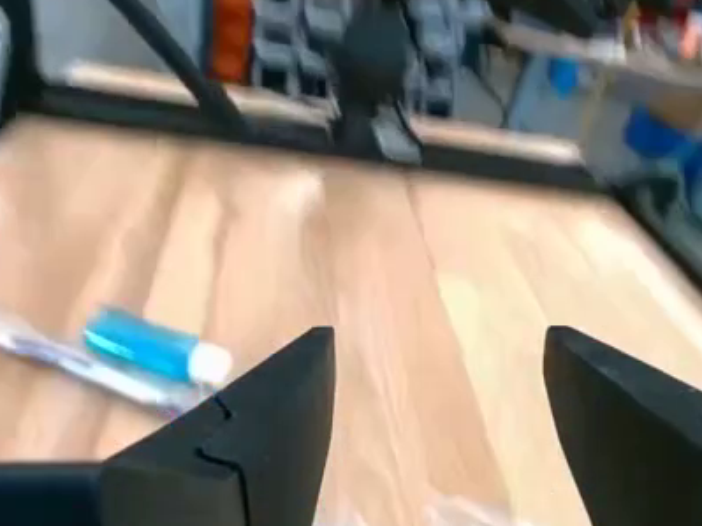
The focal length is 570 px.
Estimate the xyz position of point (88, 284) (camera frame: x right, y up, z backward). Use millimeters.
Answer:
(-191, -15, -426)

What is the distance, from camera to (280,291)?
462 millimetres

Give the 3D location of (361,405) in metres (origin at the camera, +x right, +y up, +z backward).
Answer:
(0.008, -0.094, -0.377)

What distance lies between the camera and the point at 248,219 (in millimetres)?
541

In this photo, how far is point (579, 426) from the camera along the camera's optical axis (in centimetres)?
8.9

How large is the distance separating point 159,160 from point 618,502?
592mm

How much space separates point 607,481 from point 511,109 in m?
2.71

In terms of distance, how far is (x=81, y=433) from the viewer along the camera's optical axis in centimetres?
32.2

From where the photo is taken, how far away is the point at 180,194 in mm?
556

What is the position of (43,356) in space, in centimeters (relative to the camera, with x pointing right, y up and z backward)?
(-18.8, -5.7, -35.9)

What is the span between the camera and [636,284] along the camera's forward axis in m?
0.58

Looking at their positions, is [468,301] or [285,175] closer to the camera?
[468,301]

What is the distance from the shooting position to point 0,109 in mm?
593

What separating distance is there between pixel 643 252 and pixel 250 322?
0.47m

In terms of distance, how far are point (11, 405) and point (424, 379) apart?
0.26 meters

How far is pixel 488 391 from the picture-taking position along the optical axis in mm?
409

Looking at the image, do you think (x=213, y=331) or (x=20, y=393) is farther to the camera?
(x=213, y=331)

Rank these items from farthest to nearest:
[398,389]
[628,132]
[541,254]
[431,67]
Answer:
[628,132] > [431,67] > [541,254] > [398,389]

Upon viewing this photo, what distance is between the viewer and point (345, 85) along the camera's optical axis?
63.5 cm

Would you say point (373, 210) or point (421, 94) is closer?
point (373, 210)

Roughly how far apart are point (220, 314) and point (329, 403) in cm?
34.1

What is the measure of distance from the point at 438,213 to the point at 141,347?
1.193 ft

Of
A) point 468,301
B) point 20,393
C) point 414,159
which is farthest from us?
point 414,159
